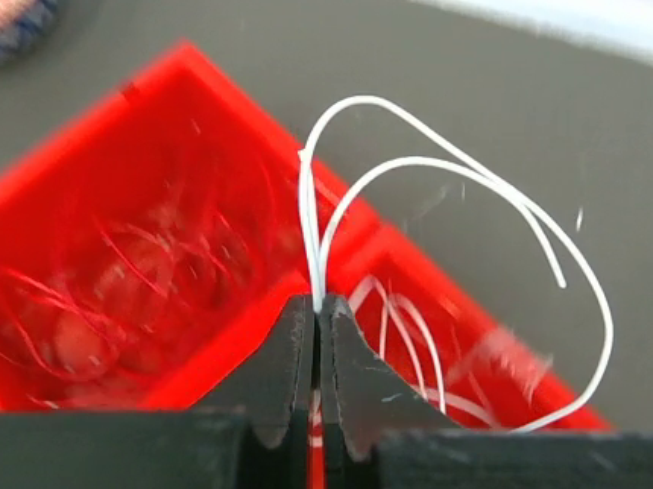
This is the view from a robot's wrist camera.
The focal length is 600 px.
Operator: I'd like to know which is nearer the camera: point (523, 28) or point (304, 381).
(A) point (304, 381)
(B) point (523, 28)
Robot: A
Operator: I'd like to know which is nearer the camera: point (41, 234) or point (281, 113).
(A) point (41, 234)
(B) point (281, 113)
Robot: A
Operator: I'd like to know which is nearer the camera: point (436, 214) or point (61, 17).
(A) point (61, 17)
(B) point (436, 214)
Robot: B
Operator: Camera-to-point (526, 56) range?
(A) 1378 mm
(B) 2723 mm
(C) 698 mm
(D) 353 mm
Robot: D
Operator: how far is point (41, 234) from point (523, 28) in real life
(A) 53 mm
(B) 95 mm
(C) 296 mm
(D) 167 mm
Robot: C
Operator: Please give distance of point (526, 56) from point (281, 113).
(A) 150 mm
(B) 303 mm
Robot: A
